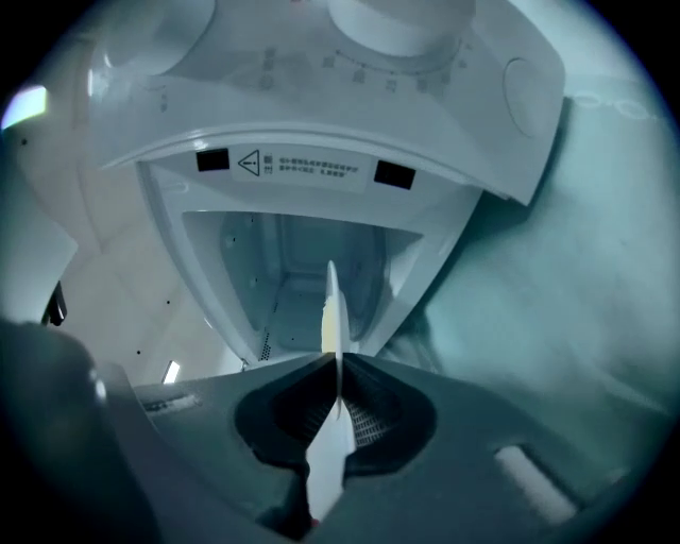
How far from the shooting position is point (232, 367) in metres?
2.508

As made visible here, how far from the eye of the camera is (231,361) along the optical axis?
2575 mm
